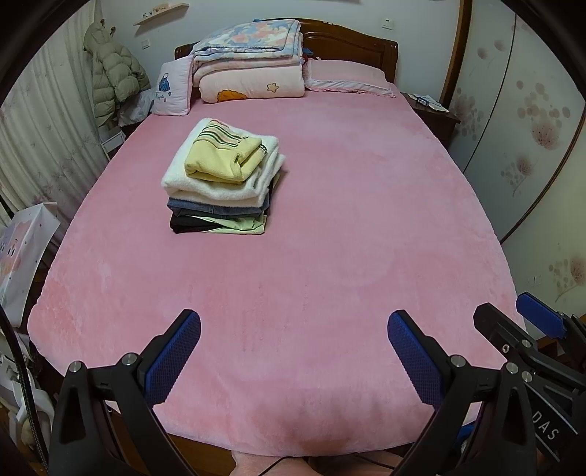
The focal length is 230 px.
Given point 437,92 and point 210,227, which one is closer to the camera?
point 210,227

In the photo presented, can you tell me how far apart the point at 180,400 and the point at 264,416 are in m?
0.175

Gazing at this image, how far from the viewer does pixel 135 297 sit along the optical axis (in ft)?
1.565

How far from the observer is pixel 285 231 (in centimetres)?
58.7

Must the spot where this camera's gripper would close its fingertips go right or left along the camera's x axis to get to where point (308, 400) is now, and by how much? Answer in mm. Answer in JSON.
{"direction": "right", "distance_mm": 31}

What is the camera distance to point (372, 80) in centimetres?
116.4

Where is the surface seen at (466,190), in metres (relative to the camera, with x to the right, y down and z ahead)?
(0.711, -0.240, 0.698)

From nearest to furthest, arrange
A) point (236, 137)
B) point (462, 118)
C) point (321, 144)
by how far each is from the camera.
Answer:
point (236, 137)
point (321, 144)
point (462, 118)

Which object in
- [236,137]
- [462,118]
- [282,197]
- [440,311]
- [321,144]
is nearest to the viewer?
[440,311]

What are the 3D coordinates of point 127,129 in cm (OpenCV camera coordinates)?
(-143.2, -104.5, 137.2)

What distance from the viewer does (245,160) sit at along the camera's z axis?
1.695ft

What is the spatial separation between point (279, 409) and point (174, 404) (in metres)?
0.219

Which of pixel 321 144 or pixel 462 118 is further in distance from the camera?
pixel 462 118

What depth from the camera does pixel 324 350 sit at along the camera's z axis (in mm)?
411

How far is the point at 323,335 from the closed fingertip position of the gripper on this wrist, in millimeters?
334

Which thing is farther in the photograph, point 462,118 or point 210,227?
point 462,118

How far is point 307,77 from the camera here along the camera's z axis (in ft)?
3.911

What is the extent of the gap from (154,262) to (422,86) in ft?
7.655

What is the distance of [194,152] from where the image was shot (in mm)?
468

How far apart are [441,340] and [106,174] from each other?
1.451m

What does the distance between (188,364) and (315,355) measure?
263mm

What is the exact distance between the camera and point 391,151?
0.810 metres

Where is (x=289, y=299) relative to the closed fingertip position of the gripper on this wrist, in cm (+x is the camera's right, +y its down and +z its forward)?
(-0.5, 7.2, 34.6)

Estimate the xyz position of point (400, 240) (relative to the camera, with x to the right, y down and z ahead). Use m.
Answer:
(0.294, -0.024, 0.565)

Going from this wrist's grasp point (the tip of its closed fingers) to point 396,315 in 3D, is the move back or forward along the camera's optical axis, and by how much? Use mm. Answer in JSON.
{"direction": "back", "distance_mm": 23}

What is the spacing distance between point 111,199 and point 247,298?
2.446 ft

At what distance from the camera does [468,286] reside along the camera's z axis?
0.478m
